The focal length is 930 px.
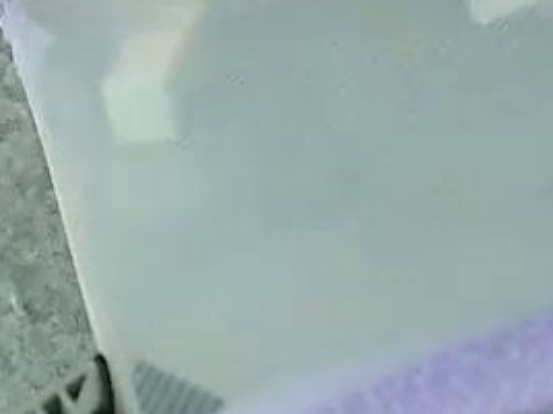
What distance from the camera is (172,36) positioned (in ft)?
0.78

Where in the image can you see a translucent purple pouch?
[360,151]

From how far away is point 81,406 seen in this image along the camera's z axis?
11.7 centimetres

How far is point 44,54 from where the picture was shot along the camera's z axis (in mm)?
249

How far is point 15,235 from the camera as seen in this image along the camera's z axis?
0.873 feet
